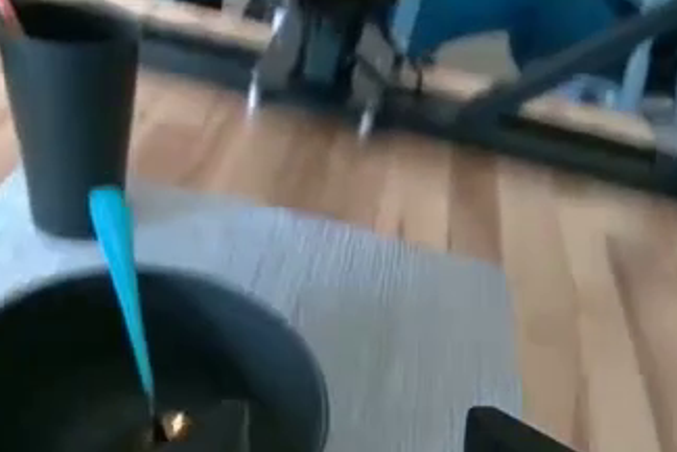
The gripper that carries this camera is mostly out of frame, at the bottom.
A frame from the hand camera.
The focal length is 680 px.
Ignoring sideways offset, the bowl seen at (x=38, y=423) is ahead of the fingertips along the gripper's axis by 17.1 cm.
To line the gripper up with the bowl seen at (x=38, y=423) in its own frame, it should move 13.2 cm left and 9.0 cm down.
